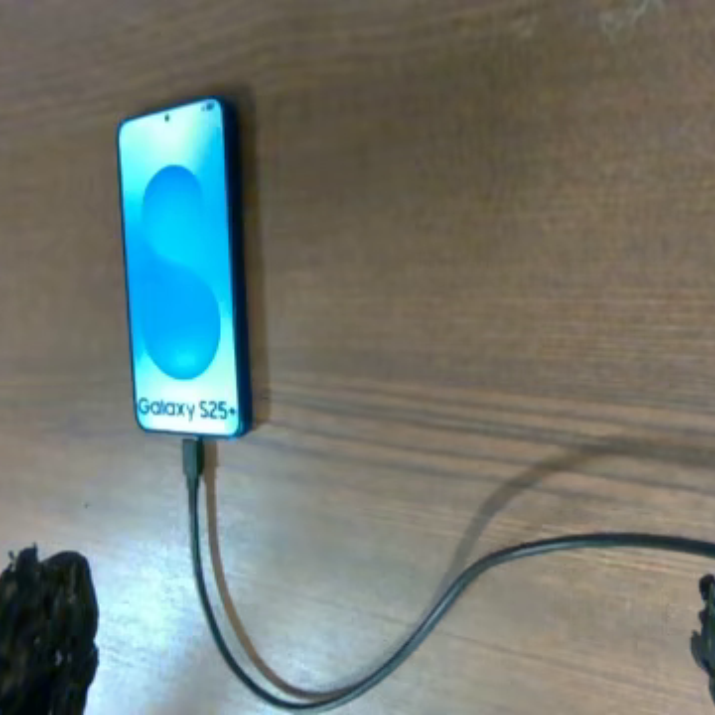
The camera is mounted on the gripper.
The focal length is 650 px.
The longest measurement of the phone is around 0.157 meters.
